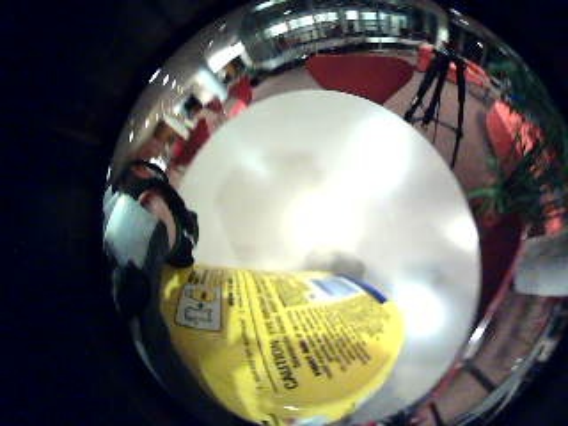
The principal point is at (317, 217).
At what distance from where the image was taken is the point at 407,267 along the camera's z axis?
5.32 inches

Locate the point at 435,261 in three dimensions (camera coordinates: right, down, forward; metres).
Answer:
(0.146, 0.055, 0.125)

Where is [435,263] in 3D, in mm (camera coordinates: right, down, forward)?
(146, 57, 124)

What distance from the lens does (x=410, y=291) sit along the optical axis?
0.13 metres

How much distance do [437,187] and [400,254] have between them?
10.2 cm

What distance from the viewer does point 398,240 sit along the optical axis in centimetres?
14.2

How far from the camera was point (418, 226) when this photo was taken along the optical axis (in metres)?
0.14

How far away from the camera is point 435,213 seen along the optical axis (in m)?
0.13

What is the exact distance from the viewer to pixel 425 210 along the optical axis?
5.36 inches

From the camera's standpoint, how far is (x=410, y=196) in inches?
5.62

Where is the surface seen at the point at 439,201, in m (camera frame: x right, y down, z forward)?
(0.155, -0.021, 0.131)

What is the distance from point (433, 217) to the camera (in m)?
0.13

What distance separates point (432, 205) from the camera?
0.439 ft
